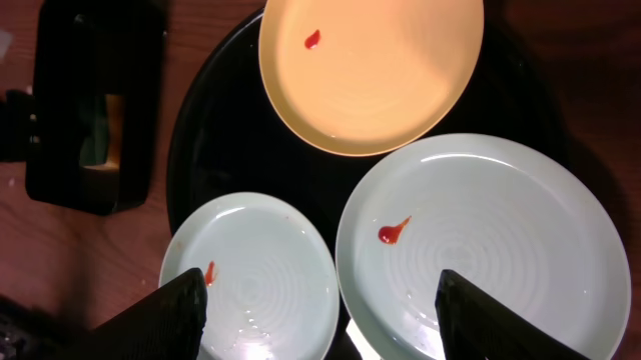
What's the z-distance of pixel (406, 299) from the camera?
about 25.7 cm
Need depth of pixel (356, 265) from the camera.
about 27.1 cm
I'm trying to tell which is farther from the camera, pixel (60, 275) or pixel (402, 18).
pixel (60, 275)
